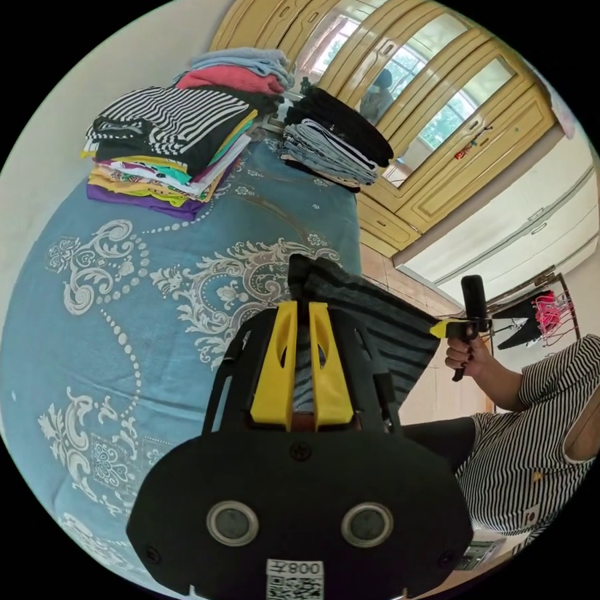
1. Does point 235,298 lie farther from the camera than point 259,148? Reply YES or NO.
NO
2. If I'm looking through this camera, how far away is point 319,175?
roughly 78 cm
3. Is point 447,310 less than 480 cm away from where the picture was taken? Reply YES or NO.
YES
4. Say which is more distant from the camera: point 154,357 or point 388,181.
point 388,181
